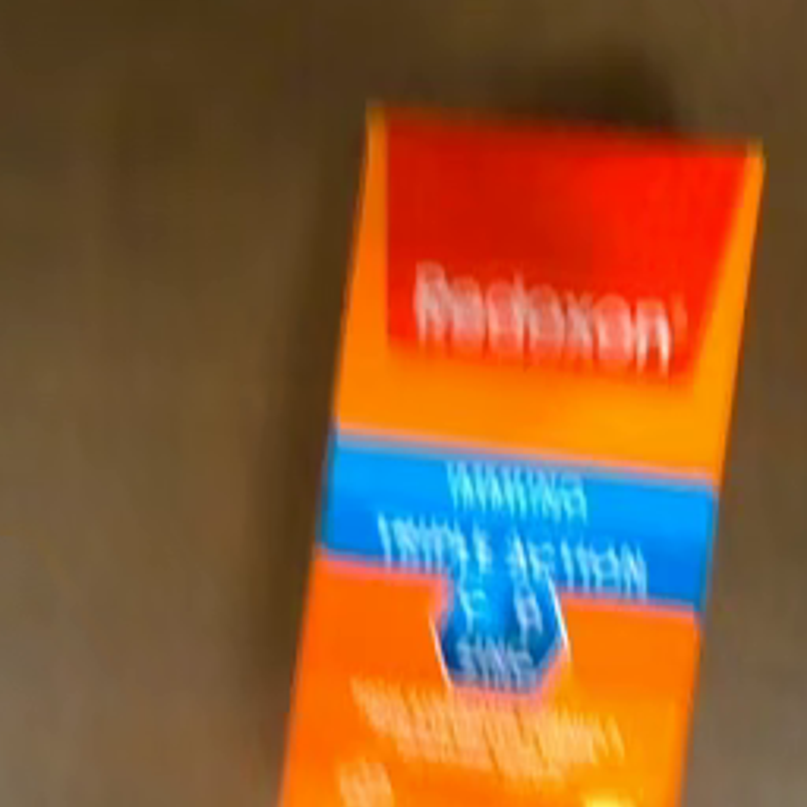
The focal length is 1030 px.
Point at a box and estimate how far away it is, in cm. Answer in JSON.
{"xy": [550, 266], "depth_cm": 17.6}
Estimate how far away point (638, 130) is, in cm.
21.5
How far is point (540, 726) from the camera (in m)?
0.177
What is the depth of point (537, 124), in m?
0.217
